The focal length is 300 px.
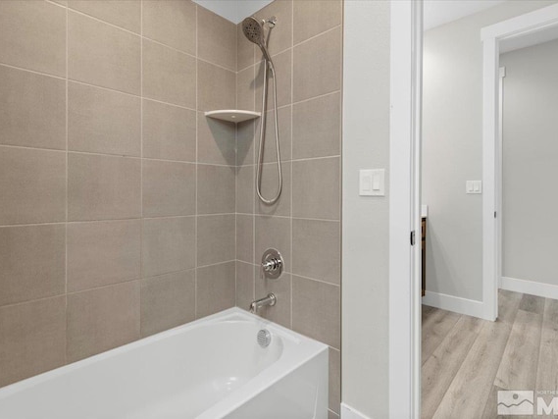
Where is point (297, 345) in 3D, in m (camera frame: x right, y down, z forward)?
(0.09, 0.65, 1.42)

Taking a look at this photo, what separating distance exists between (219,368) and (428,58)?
322cm

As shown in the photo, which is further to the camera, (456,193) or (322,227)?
(456,193)

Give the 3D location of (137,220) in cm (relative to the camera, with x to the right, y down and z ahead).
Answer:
(-69, 5, 145)

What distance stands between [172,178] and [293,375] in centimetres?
111

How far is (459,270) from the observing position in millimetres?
2667

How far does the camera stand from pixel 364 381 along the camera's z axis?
130cm

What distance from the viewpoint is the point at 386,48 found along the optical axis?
1.20m

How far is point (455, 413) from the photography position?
1.45 metres

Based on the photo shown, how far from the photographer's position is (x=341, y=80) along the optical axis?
1.34 meters

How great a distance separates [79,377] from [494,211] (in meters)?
2.94

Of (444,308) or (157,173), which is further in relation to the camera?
(444,308)

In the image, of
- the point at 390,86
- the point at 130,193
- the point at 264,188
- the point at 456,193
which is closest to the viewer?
the point at 390,86

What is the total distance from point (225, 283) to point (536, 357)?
2082 mm

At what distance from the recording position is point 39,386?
1149 millimetres

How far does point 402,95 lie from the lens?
3.80ft

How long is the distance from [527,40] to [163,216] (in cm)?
370

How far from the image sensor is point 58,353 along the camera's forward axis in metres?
1.25

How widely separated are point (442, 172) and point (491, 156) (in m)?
0.43

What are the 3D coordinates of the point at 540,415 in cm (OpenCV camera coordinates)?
(129, 102, 143)

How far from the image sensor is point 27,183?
115 centimetres

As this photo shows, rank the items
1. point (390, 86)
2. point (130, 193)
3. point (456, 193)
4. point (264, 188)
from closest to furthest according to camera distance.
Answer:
point (390, 86) < point (130, 193) < point (264, 188) < point (456, 193)
